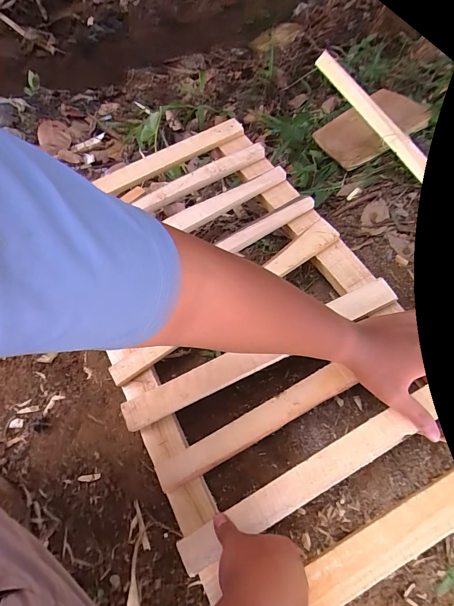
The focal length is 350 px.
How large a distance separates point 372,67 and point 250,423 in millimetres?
761

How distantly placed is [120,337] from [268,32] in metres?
1.68

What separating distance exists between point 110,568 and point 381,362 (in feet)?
1.39

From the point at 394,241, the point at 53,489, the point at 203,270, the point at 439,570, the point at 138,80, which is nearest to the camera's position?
the point at 203,270

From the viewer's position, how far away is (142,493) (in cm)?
46.4

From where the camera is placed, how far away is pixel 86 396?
533 mm

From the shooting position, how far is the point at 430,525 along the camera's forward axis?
379 mm

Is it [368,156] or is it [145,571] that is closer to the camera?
[145,571]

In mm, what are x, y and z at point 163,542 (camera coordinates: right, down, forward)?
(-81, 306, 448)

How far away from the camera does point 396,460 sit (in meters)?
0.44

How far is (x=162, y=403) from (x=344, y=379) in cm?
23.7

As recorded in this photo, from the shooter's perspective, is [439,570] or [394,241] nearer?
[439,570]

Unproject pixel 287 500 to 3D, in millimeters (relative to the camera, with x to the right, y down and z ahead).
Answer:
(69, 225, 400)

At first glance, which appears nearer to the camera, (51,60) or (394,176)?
(394,176)

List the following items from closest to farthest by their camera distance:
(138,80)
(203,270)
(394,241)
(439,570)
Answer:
(203,270) < (439,570) < (394,241) < (138,80)

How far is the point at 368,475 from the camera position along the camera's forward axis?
44.4cm

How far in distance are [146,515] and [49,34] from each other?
204.5 cm

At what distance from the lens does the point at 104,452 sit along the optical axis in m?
0.50

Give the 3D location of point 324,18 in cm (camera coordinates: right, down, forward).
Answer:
(33.4, -97.6, 120.4)

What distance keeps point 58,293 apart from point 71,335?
0.03 meters

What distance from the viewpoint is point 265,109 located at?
1.09 meters

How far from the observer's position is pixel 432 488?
15.47 inches

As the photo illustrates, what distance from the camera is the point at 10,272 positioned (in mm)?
154
